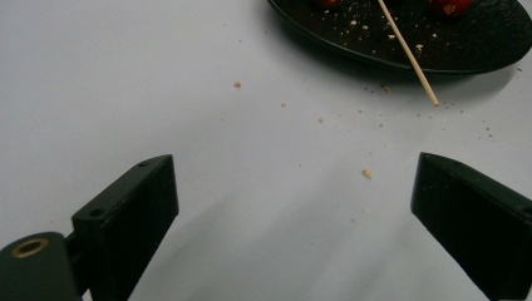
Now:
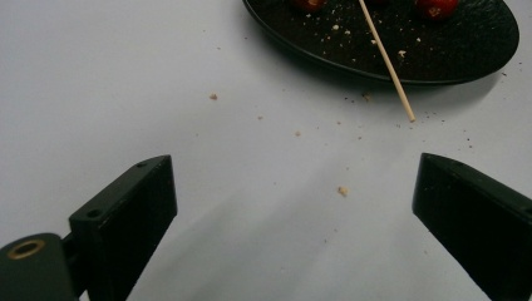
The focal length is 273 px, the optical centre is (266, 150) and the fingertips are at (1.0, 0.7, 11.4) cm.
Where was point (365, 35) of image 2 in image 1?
[383, 31]
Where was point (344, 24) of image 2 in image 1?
[361, 20]
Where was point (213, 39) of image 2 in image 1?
[234, 32]
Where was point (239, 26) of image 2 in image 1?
[258, 22]
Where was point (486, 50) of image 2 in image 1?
[502, 45]
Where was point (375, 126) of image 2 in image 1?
[396, 114]
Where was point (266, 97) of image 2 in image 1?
[288, 86]
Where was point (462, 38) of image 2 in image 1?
[477, 34]
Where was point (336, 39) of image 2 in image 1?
[355, 33]
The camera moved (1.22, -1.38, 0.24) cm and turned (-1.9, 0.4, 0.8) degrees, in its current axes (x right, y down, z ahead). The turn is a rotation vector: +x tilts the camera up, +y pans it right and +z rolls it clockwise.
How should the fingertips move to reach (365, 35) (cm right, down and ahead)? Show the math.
Same point in image 1: (383, 31)
Lens distortion: small
Corrected for the turn = (383, 31) rotated by (1.9, -0.4, -0.8) degrees = (381, 19)
Shift in x = 381 − 365 = 16 px
Pixels from centre = 381 − 266 = 115 px
Depth = (focal length × move right − pixels from centre × move ahead) ÷ shift = (273 × 1.22 − 115 × 0.24) ÷ 16 = (333.06 − 27.6) ÷ 16 = 305.46 ÷ 16 = 19.1 cm
Right of the camera = (x − centre x) × depth ÷ focal length = (365 − 266) × 19.1 ÷ 273 = 6.9 cm
Down from the camera = (y − centre y) × depth ÷ focal length = (35 − 150) × 19.1 ÷ 273 = -8.0 cm
Offset = (right, down, depth) − fingertips = (6.9, -8.0, 19.1) − (1.0, 0.7, 11.4) = (5.9, -8.7, 7.7) cm
Is that point where the fingertips would close? no
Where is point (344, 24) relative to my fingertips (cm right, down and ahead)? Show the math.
Same point in image 1: (361, 20)
Lens distortion: small
Corrected for the turn = (361, 20) rotated by (1.9, -0.4, -0.8) degrees = (359, 8)
Shift in y = 8 − 24 = -16 px
Pixels from centre = 8 − 150 = -142 px
Depth = (focal length × move down − pixels from centre × move ahead) ÷ shift = (273 × (-1.38) − (-142) × 0.24) ÷ (-16) = (-376.74 − (-34.08)) ÷ (-16) = -342.66 ÷ (-16) = 21.4 cm
Right of the camera = (x − centre x) × depth ÷ focal length = (344 − 266) × 21.4 ÷ 273 = 6.1 cm
Down from the camera = (y − centre y) × depth ÷ focal length = (24 − 150) × 21.4 ÷ 273 = -9.9 cm
Offset = (right, down, depth) − fingertips = (6.1, -9.9, 21.4) − (1.0, 0.7, 11.4) = (5.1, -10.6, 10.0) cm
Is that point where the fingertips would close? no
